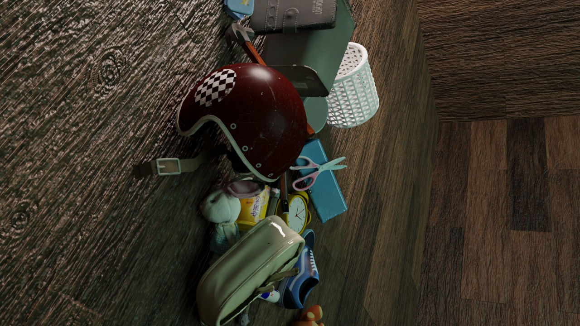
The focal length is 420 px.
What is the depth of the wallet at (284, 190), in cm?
105.1
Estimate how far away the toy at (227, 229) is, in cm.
84.0
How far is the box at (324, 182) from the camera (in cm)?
120.5
